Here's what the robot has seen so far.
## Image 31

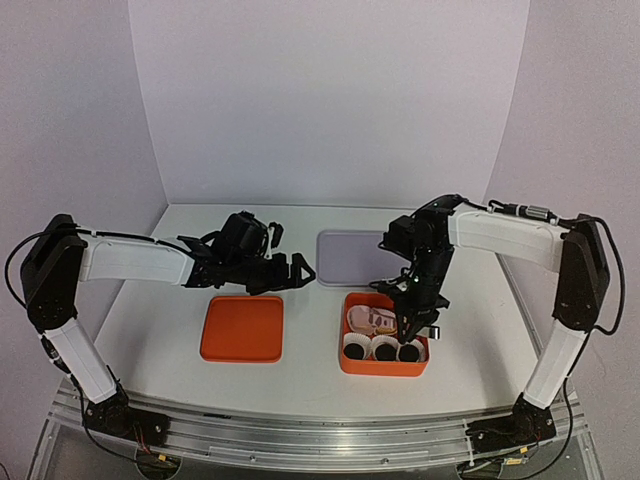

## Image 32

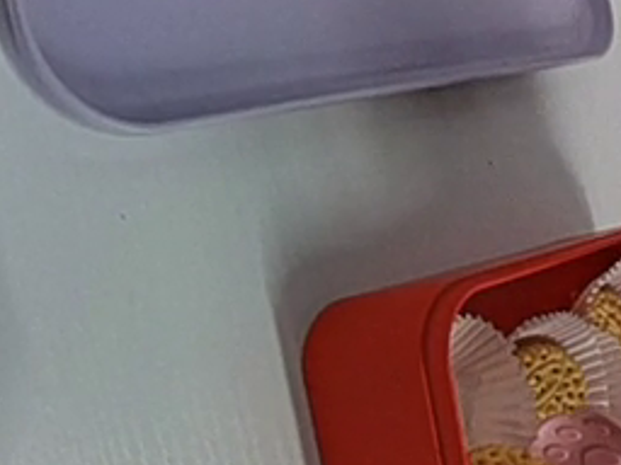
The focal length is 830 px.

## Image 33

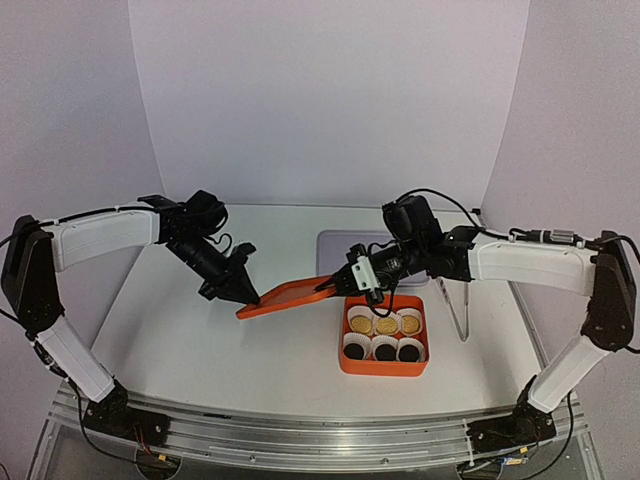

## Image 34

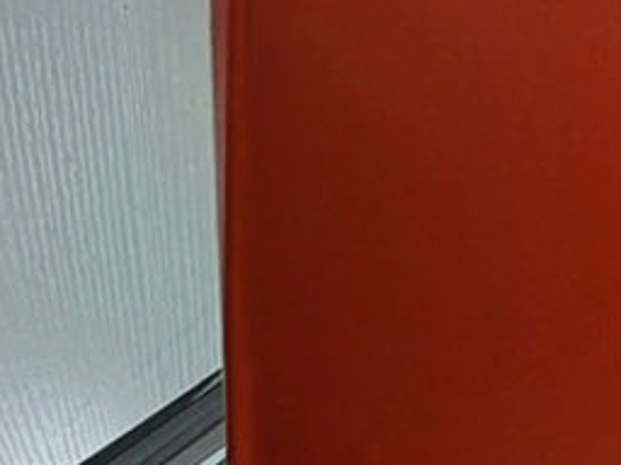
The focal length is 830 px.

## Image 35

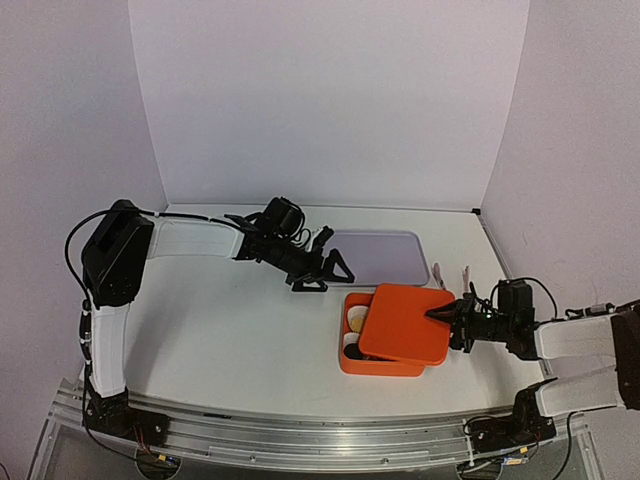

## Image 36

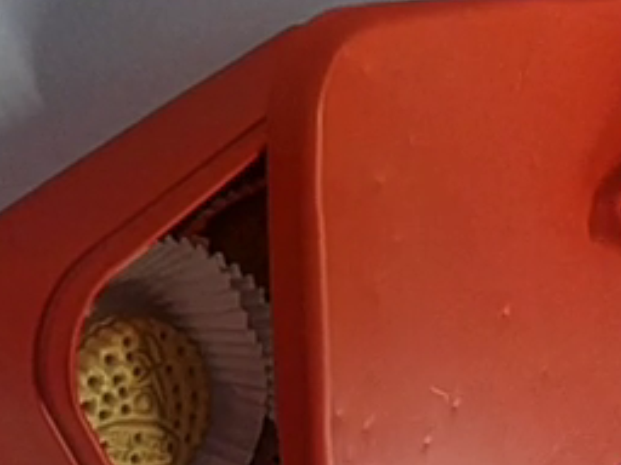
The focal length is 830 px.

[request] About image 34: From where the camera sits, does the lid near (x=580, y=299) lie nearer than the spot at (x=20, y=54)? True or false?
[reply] True.
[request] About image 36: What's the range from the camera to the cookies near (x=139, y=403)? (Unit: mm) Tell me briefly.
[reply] The camera is 204mm from the cookies near (x=139, y=403).
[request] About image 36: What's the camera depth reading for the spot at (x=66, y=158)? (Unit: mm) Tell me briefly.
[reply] About 202mm from the camera.
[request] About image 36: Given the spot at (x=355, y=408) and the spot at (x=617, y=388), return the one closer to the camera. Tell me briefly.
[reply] The nearer one is the spot at (x=355, y=408).
